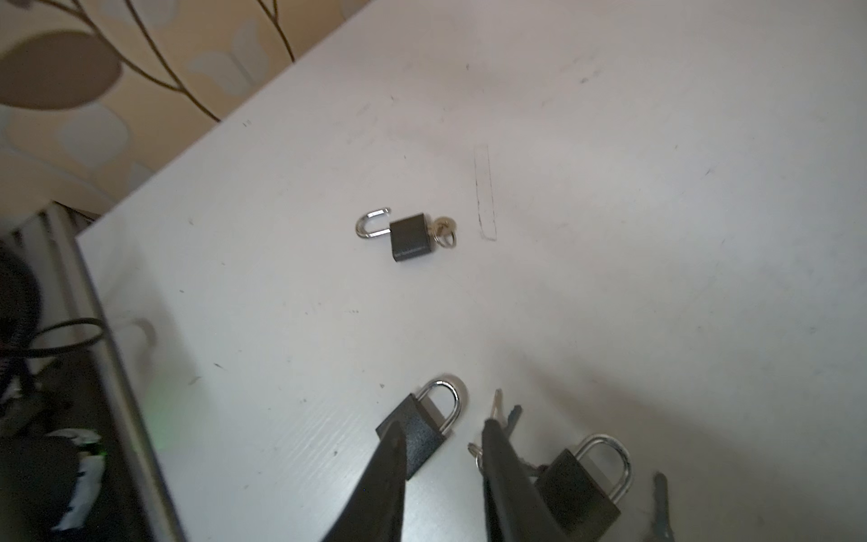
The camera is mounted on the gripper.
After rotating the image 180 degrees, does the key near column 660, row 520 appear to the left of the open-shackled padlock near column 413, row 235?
yes

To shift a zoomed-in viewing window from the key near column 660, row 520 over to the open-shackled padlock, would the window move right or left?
left

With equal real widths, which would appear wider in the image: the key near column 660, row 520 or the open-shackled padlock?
the key

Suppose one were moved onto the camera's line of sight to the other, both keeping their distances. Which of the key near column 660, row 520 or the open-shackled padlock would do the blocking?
the key

